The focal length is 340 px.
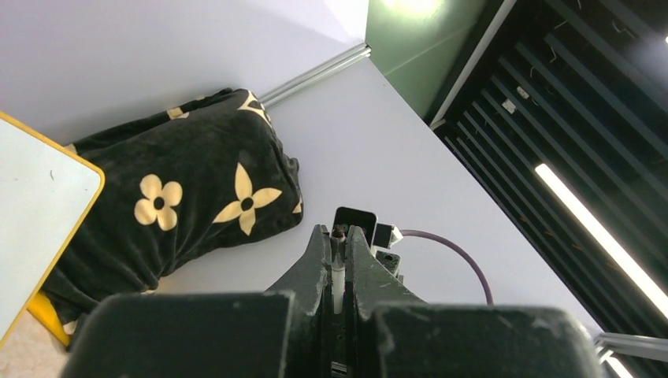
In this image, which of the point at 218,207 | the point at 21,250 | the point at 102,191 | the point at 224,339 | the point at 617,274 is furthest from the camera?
the point at 617,274

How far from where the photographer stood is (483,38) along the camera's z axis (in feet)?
6.316

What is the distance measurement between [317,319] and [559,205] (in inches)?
109.53

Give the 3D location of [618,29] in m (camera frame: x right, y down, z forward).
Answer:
(1.191, -0.681, 1.434)

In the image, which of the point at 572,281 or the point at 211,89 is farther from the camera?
the point at 572,281

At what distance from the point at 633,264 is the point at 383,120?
2099mm

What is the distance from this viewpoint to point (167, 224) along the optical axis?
26.29 inches

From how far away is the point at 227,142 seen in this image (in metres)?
0.749

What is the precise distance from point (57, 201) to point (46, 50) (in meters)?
0.326

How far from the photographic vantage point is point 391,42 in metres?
1.485

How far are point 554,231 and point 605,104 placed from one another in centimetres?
118.7

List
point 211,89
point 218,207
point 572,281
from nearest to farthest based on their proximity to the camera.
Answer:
1. point 218,207
2. point 211,89
3. point 572,281

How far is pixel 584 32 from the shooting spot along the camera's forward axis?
154.0cm

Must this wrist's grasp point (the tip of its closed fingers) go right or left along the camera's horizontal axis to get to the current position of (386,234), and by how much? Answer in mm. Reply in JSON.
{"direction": "right", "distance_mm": 47}

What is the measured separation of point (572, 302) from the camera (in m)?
0.840

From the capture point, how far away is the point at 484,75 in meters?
2.261

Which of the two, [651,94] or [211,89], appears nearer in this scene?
[211,89]

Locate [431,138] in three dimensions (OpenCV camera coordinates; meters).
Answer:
(0.271, -0.148, 1.003)

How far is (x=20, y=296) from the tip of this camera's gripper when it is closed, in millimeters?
465

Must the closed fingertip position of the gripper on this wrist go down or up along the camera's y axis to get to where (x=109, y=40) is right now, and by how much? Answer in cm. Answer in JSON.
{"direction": "up", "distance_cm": 28.6}

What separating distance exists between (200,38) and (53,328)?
0.599 m

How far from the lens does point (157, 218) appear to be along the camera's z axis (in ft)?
2.144

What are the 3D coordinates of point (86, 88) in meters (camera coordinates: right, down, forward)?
(-0.491, -0.195, 0.651)

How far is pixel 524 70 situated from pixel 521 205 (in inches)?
46.18

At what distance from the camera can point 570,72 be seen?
5.704ft

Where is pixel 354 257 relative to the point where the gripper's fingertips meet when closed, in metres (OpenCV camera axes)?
(0.005, 0.002, -0.042)

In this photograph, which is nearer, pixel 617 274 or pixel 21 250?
pixel 21 250
